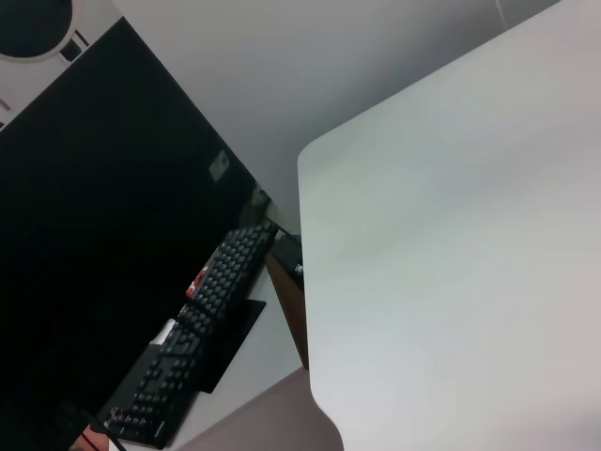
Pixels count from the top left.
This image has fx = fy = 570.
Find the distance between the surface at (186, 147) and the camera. Approximately 86.2 centimeters
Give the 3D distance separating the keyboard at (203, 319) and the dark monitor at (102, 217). Approximately 24.4 centimeters
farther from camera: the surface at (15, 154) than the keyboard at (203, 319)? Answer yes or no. No
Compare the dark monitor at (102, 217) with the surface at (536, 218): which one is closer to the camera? The surface at (536, 218)
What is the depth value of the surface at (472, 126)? Approximately 57.9 centimeters
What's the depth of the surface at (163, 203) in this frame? Approximately 83.4 centimeters
